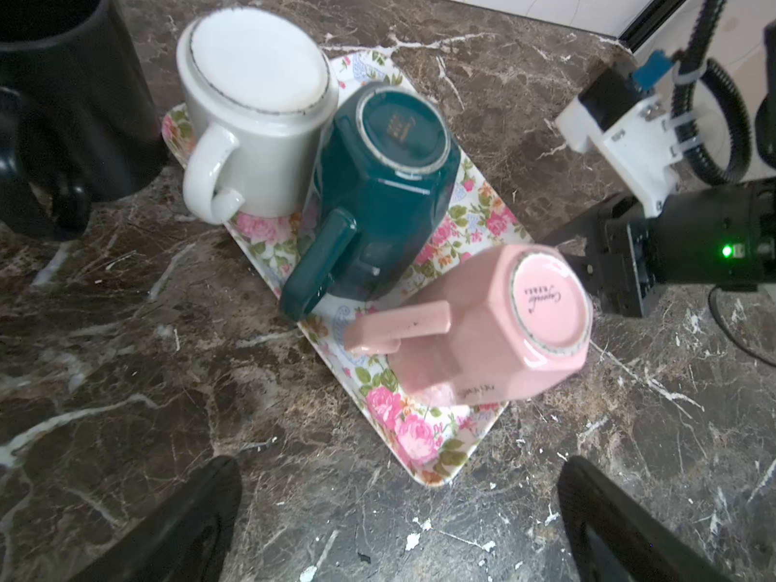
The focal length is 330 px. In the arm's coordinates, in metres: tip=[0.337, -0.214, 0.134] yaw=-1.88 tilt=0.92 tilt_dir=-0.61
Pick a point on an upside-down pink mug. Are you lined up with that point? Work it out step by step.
Upside-down pink mug: at (486, 328)
Where the gripper would land, going straight down: (323, 458)
Error right in the picture ≈ 0.050 m
Error up in the picture ≈ 0.052 m
Picture right, in the arm's axes = (cos(yaw), sin(yaw)) = (cos(-1.88), sin(-1.88)) = (-0.304, -0.953)
Picture up, in the arm's axes = (-sin(yaw), cos(yaw)) = (0.953, -0.304)
Move = error right × picture right + error up × picture up = 0.050 × (-0.304, -0.953) + 0.052 × (0.953, -0.304) = (0.034, -0.063) m
Target = tip + move = (0.337, -0.214) + (0.034, -0.063) = (0.371, -0.277) m
Length of the move = √(0.034² + (-0.063)²) = 0.072 m
Lined up (within 0.02 m)? 0.072 ≥ 0.02, so no
